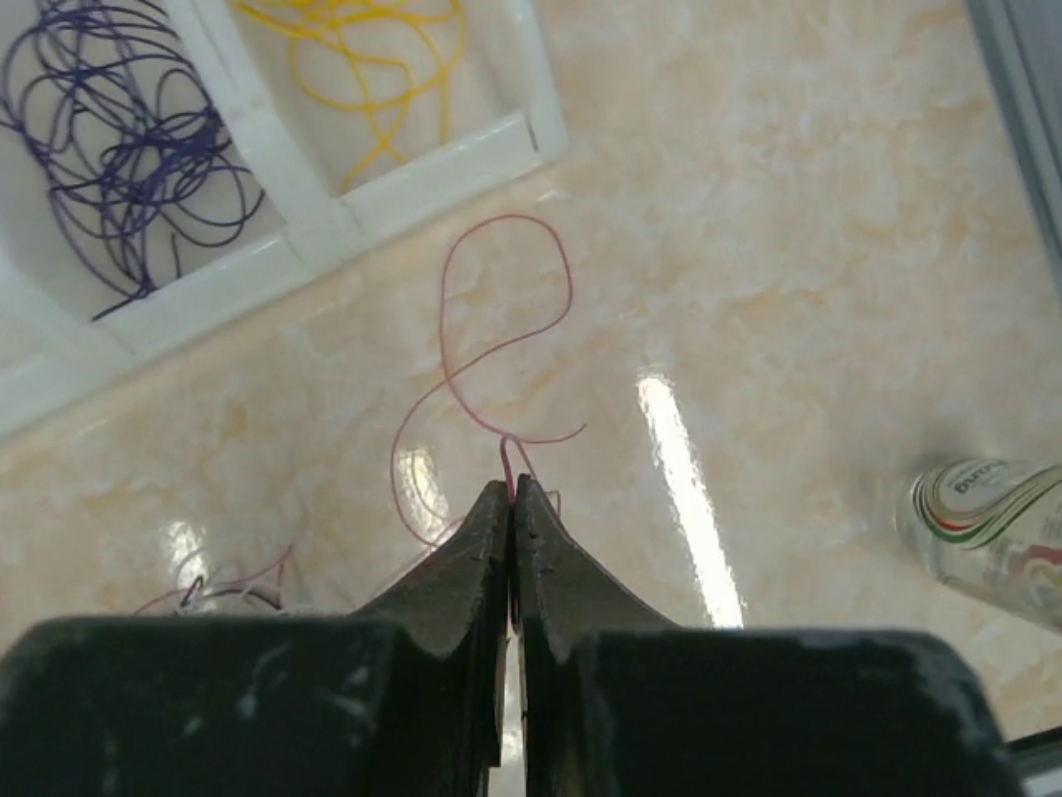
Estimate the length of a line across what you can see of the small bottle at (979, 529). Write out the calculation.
Actual size ≈ 6.0 cm
Edge pixels: (979, 460), (979, 598)
Size in the image = 598 − 460 = 138 px
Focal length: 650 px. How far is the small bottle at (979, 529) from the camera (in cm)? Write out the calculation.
Distance = focal length × actual size ÷ size in the image = 650 × 6.0 ÷ 138 = 28.3 cm
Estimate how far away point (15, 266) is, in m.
0.257
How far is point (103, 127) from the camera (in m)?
0.320
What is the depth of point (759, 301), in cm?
33.4
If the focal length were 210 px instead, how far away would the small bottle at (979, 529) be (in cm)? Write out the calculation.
Distance = focal length × actual size ÷ size in the image = 210 × 6.0 ÷ 138 = 9.1 cm
